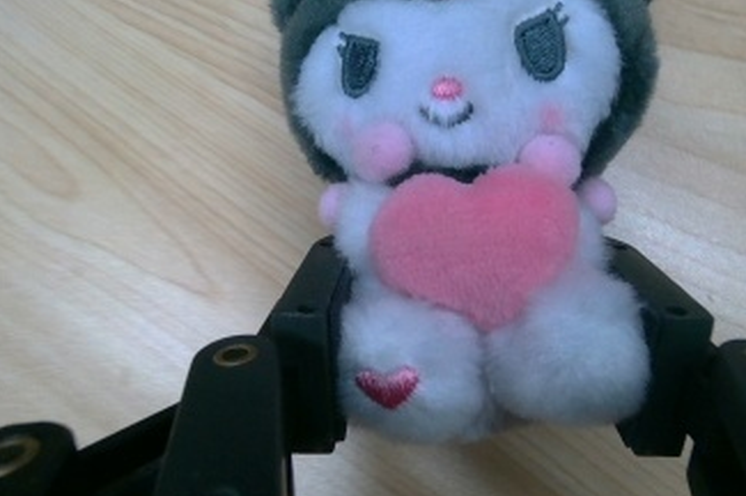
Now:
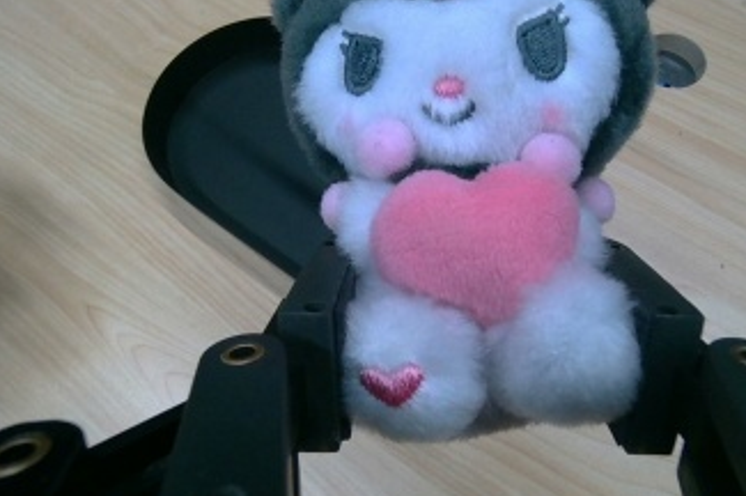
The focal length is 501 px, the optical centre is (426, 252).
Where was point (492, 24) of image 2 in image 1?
moved
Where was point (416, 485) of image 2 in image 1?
[271, 132]
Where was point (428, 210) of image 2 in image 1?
moved
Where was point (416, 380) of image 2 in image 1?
moved
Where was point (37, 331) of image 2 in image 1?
out of view
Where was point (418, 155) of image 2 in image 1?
moved
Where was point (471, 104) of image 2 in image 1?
moved
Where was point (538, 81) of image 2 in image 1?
moved
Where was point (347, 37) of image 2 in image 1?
moved
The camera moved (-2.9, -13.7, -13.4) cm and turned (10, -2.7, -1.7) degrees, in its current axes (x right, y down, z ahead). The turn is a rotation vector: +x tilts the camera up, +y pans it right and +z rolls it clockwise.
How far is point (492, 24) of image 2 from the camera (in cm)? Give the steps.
Match in image 1: it moved, so can't triangulate
Depth by eye ~ 8.4 cm
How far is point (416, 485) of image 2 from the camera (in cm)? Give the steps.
Match in image 1: (271, 132)
Lens distortion: small
Corrected for the turn = (271, 132) rotated by (-10, 2.7, 1.7) degrees = (302, 219)
Parallax in y = 219 - 485 = -266 px
Pixels from centre = 219 - 252 = -33 px
Depth = (focal length * move down - pixels from centre * move ahead) / parallax = (501 * (-13.7) - (-33) * (-13.4)) / (-266) = (-6863.7 - 442.2) / (-266) = -7305.9 / (-266) = 27.5 cm
